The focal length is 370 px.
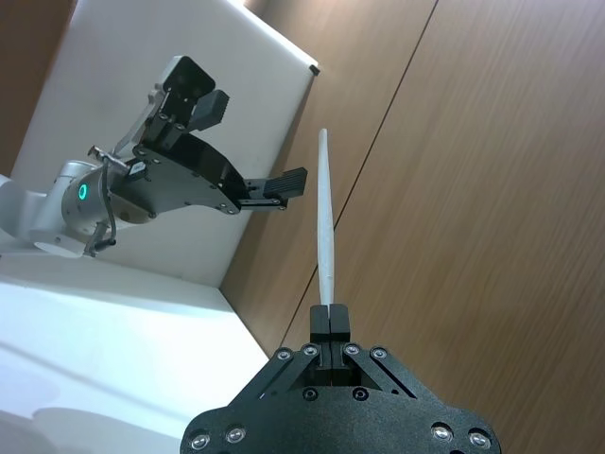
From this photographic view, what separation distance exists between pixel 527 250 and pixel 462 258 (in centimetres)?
8.4

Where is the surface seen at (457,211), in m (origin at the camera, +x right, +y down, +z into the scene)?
(0.223, -0.023, 0.540)

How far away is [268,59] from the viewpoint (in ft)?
2.951

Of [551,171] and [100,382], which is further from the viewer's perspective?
[100,382]

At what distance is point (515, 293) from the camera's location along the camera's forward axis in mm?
448

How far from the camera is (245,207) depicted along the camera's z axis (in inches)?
11.05

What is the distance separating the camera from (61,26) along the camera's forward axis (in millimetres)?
708

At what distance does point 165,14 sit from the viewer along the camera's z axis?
2.538 feet

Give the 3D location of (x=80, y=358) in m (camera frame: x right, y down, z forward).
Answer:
(-0.322, 0.190, 0.530)

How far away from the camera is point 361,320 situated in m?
0.628

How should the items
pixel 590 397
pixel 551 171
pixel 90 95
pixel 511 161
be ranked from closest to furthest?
pixel 590 397, pixel 551 171, pixel 511 161, pixel 90 95

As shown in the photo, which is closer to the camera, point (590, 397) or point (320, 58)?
point (590, 397)

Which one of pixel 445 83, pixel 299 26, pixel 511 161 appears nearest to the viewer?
pixel 511 161

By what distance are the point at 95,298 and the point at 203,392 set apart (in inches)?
11.66

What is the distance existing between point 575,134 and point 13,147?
95.2 cm

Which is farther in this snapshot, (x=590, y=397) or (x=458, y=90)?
(x=458, y=90)

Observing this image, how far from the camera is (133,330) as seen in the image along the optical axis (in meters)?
0.656

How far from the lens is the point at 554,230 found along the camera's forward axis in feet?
1.418

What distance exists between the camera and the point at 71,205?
324 mm

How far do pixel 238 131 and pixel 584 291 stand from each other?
766mm

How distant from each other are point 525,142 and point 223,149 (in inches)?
25.95

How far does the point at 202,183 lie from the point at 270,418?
0.616ft

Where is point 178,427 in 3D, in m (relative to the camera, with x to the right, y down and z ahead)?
(-0.166, 0.264, 0.485)
